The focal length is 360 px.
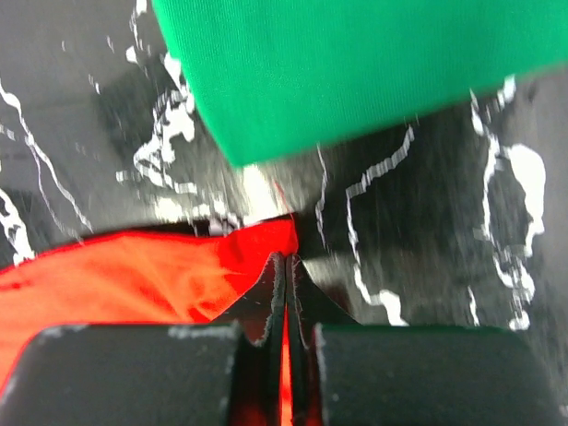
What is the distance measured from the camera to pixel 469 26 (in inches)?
3.17

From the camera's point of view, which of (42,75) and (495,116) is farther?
(42,75)

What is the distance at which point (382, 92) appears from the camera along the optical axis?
3.70 inches

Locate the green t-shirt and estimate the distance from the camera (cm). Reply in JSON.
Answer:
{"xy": [360, 65], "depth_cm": 9.1}

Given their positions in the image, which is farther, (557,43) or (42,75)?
(42,75)

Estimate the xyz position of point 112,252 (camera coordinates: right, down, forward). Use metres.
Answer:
(-0.084, 0.019, 0.177)

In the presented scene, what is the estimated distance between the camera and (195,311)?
0.17m

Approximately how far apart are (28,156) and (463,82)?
184 millimetres

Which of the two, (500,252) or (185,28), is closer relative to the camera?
(185,28)

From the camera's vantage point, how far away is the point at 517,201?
12.2 centimetres

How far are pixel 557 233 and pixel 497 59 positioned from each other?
0.242ft

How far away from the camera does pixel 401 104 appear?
0.10 meters

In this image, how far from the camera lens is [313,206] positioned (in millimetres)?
142

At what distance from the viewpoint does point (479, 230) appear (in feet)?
0.42

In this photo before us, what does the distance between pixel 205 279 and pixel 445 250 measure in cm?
10.3

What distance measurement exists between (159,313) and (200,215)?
0.06m

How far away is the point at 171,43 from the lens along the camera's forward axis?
0.326 feet

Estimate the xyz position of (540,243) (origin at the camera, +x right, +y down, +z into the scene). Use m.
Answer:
(0.091, 0.011, 0.125)
